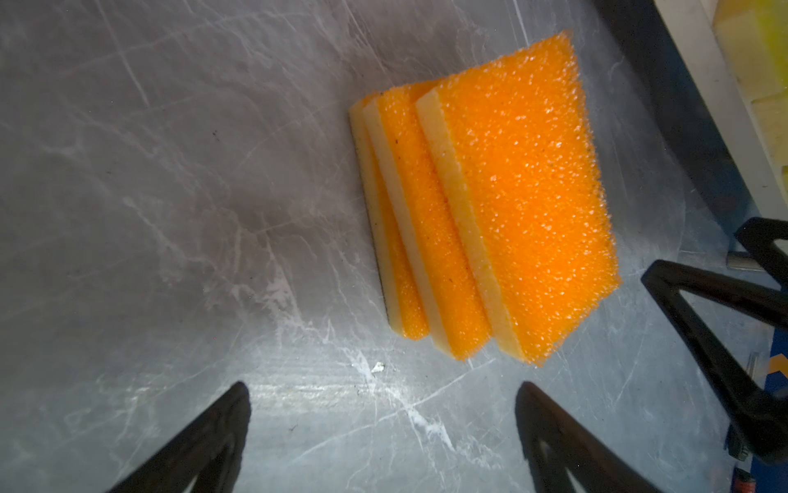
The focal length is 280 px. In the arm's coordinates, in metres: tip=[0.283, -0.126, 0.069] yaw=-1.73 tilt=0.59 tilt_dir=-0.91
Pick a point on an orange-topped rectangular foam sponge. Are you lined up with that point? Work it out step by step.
Orange-topped rectangular foam sponge: at (505, 118)
Spot straight below the gripper: (335, 338)
Offset right in the picture ≈ 0.048 m
Offset up in the picture ≈ 0.093 m
Picture right, in the arm's axes = (cos(yaw), sin(yaw)) = (cos(-1.73), sin(-1.73)) = (-0.159, -0.987)
Picture up, in the arm's axes = (-sin(yaw), cos(yaw)) = (0.987, -0.159)
Move = offset right × picture right + offset up × picture up = 0.048 × (-0.159, -0.987) + 0.093 × (0.987, -0.159) = (0.084, -0.062) m
Goal = tip + move = (0.283, -0.126) + (0.084, -0.062) = (0.367, -0.188) m
Distance to move = √(0.084² + (-0.062)²) = 0.104 m
Lined up (within 0.02 m)? 0.104 ≥ 0.02, so no
